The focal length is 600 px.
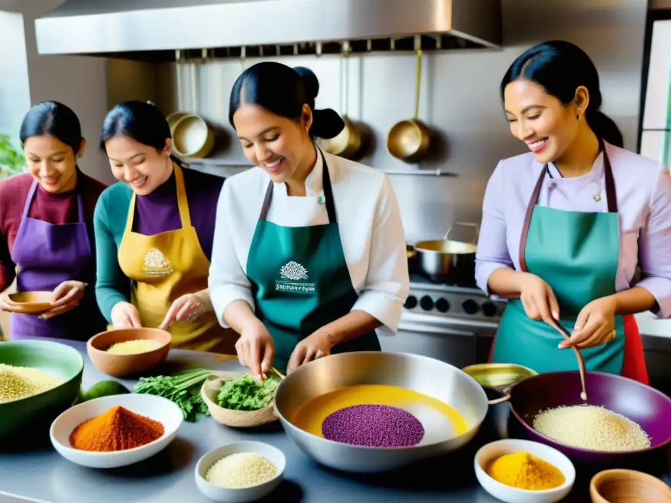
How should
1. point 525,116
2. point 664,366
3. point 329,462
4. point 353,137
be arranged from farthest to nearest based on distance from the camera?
point 353,137
point 664,366
point 525,116
point 329,462

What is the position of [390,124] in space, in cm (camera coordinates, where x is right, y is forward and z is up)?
(29, 319, 67)

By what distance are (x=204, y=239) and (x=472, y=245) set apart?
5.08ft

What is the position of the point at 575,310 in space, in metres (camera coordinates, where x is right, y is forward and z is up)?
(0.68, 1.71, -0.17)

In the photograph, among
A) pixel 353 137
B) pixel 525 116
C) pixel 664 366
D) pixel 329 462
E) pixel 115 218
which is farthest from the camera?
pixel 353 137

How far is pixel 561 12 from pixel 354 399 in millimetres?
2306

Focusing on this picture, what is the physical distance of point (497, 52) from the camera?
9.62 ft

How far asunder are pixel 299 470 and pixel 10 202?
1.60m

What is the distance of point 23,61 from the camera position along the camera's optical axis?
288 centimetres

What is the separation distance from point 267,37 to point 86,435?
1.58 m

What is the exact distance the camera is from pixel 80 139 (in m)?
2.03

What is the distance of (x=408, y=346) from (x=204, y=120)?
5.83ft

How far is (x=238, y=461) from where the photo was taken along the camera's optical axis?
1027 millimetres

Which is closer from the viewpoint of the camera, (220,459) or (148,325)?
(220,459)

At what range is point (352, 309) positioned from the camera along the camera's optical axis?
1611 mm

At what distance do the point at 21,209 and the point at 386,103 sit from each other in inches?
73.1

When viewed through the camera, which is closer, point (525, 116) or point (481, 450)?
point (481, 450)

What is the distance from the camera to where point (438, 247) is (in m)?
3.04

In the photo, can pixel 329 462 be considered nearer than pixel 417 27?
Yes

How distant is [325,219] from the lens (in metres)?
1.63

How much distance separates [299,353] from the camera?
1.37 m

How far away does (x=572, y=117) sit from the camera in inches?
60.0

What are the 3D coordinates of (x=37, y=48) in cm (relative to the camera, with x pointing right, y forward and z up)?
(-145, 291, 99)
